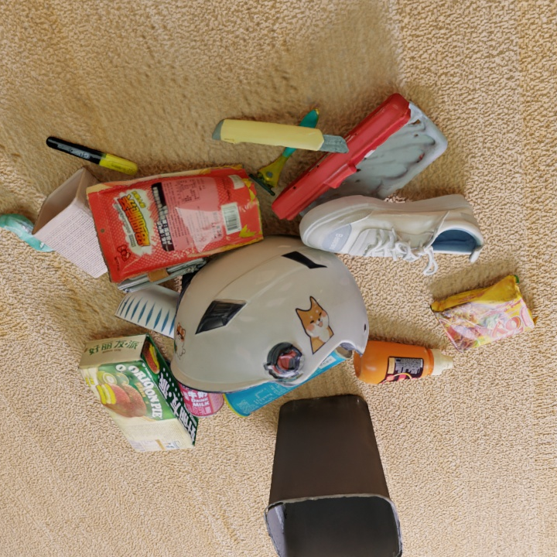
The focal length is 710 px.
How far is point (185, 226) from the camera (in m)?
0.863
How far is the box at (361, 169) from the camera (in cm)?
86.5
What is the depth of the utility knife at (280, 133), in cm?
85.0
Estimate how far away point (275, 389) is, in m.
1.075
